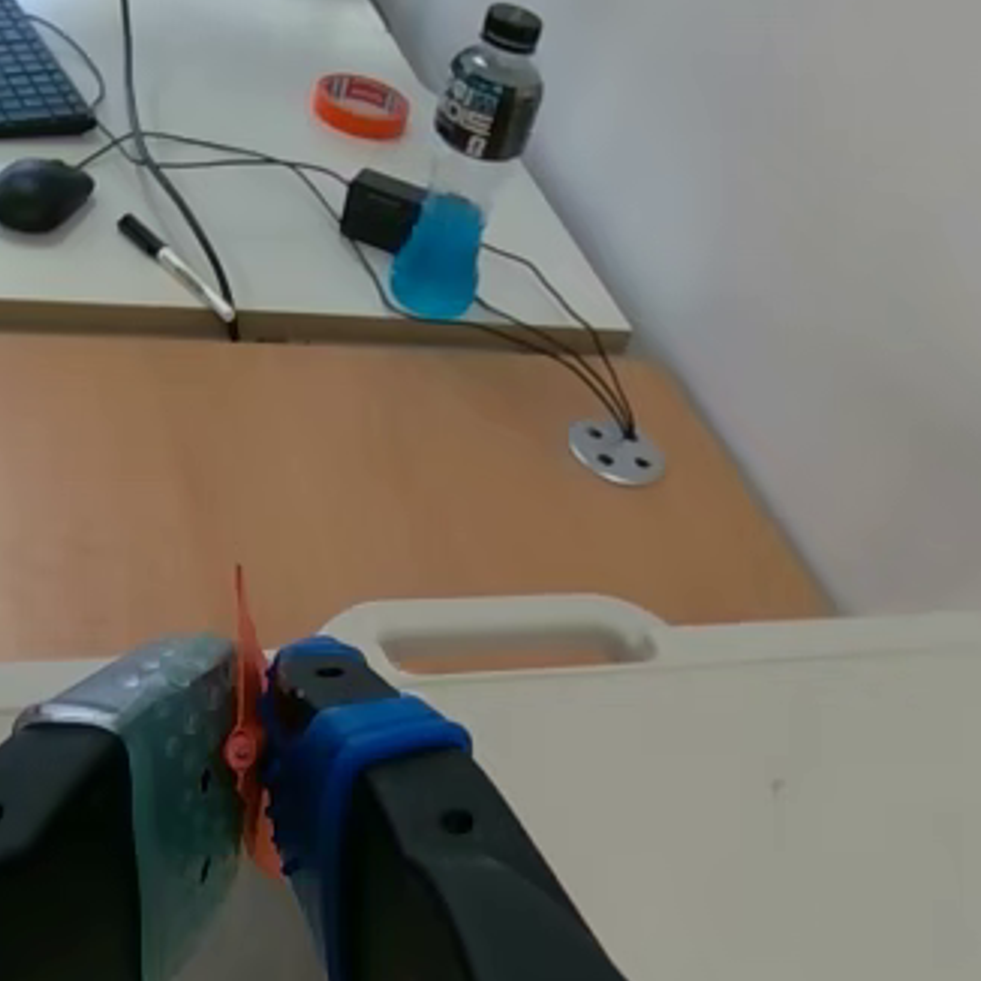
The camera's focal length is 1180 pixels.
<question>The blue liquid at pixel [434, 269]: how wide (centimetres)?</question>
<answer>6.0 cm</answer>
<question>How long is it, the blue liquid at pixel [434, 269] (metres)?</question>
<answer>0.090 m</answer>
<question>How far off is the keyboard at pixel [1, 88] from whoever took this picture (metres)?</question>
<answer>0.964 m</answer>
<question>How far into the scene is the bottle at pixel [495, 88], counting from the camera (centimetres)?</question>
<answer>78.7 cm</answer>
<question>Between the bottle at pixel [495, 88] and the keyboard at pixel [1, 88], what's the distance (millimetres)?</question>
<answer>435 mm</answer>
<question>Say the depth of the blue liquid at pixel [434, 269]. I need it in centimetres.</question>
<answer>90.2 cm</answer>
